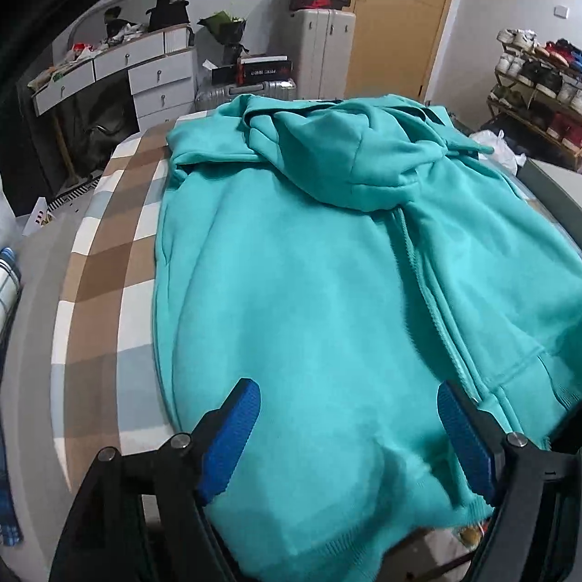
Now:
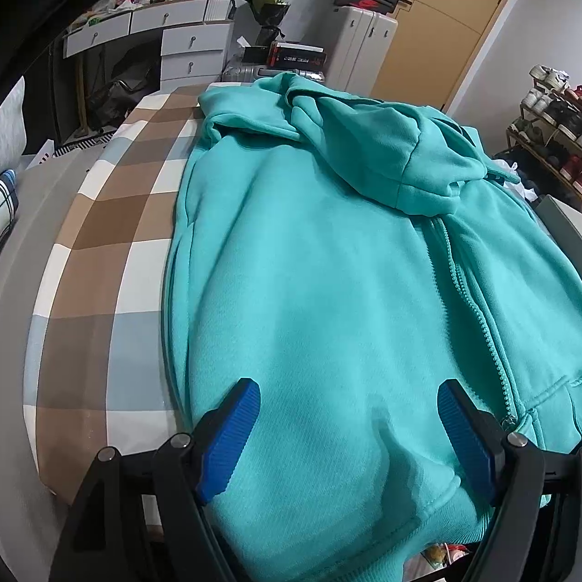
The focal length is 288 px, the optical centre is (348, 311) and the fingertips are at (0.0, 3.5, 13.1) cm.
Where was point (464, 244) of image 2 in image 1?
[423, 229]
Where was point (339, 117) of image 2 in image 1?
[291, 130]
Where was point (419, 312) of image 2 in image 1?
[381, 304]
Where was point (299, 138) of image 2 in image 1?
[258, 159]
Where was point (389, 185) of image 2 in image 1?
[343, 187]
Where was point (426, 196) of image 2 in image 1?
[377, 191]
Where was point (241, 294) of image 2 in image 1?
[210, 324]
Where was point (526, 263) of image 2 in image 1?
[498, 234]
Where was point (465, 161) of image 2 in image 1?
[414, 146]
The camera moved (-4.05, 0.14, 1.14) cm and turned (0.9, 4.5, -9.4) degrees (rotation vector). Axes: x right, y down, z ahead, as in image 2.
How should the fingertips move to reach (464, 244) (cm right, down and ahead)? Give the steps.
Match in image 1: (423, 229)
Lens distortion: too large to triangulate
Depth by eye ≈ 21.4 cm
Right of the camera ≈ 9.3 cm
Down from the camera ≈ -5.4 cm
Offset = (right, down, depth) − fingertips = (9.3, -5.4, 21.4) − (0.0, 3.5, 13.1) = (9.3, -8.9, 8.3) cm
If I closed now, would that point be between the fingertips? no
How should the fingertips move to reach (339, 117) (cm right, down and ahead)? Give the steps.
Match in image 1: (291, 130)
Lens distortion: too large to triangulate
Depth by eye ≈ 25.0 cm
Right of the camera ≈ -0.9 cm
Down from the camera ≈ -20.1 cm
Offset = (right, down, depth) − fingertips = (-0.9, -20.1, 25.0) − (0.0, 3.5, 13.1) = (-0.9, -23.6, 11.9) cm
If I closed now, would that point be between the fingertips? no
